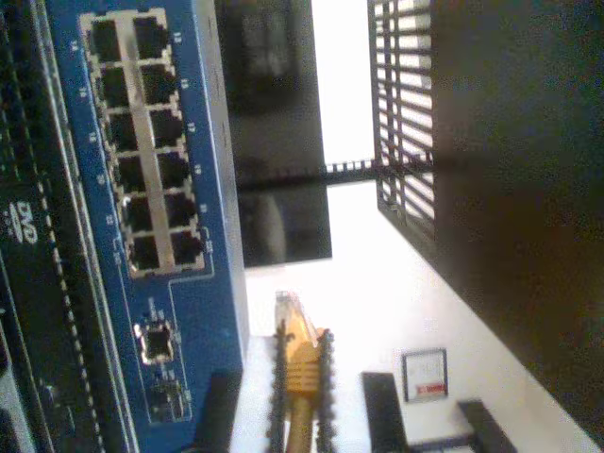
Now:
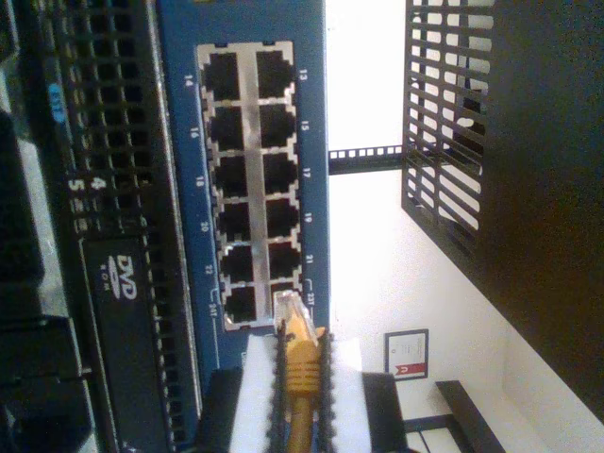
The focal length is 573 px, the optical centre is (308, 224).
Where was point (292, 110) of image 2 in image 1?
[171, 70]
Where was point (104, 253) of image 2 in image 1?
[5, 199]
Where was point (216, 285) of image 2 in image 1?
[118, 234]
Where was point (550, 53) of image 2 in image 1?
[472, 38]
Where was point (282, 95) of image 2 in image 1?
[160, 56]
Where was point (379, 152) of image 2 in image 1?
[367, 165]
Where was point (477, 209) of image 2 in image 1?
[432, 199]
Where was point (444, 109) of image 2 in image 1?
[402, 109]
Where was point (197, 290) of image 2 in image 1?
[101, 239]
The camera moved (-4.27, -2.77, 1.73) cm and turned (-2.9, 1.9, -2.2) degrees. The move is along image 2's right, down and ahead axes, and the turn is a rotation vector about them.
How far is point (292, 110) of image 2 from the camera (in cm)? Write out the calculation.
Same point in image 1: (171, 70)
Lens distortion: small
With the camera's turn undone = (171, 70) rotated by (2.9, -1.9, 2.2) degrees = (155, 31)
Parallax in x = 155 - 292 = -137 px
Pixels from centre = 155 - 308 = -153 px
Depth = (focal length * move right - pixels from centre * move ahead) / parallax = (573 * (-4.27) - (-153) * 1.73) / (-137) = (-2446.71 - (-264.69)) / (-137) = -2182.02 / (-137) = 15.9 cm
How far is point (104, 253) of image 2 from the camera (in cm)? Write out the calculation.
Same point in image 1: (5, 199)
Lens distortion: small
With the camera's turn undone = (5, 199) rotated by (2.9, -1.9, 2.2) degrees = (-19, 157)
Parallax in x = -19 - 104 = -123 px
Pixels from centre = -19 - 308 = -327 px
Depth = (focal length * move right - pixels from centre * move ahead) / parallax = (573 * (-4.27) - (-327) * 1.73) / (-123) = (-2446.71 - (-565.71)) / (-123) = -1881 / (-123) = 15.3 cm
